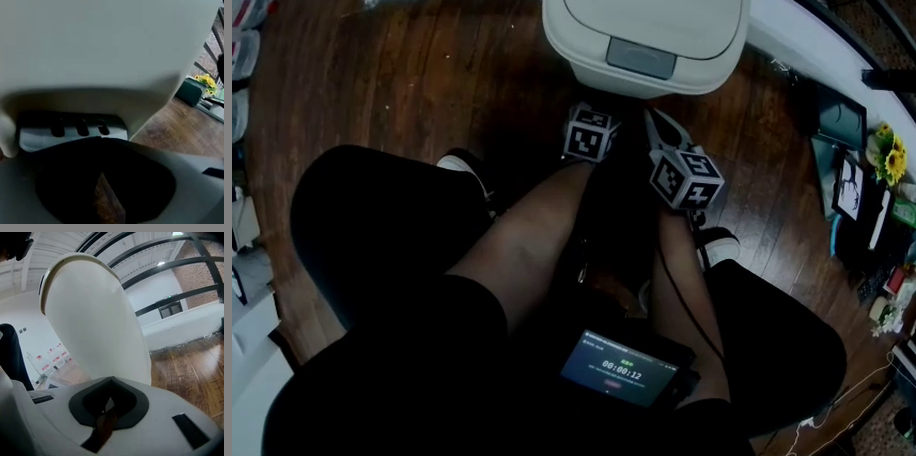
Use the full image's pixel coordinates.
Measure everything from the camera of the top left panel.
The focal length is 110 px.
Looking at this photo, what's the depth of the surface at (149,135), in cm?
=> Around 27.4 centimeters.
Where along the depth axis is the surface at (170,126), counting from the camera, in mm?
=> Around 340 millimeters.
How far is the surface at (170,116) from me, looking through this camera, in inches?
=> Around 15.5 inches.
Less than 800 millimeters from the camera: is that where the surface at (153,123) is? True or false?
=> True.
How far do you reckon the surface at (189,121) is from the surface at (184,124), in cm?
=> Around 5.8 centimeters.
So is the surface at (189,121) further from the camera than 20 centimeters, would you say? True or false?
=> True.
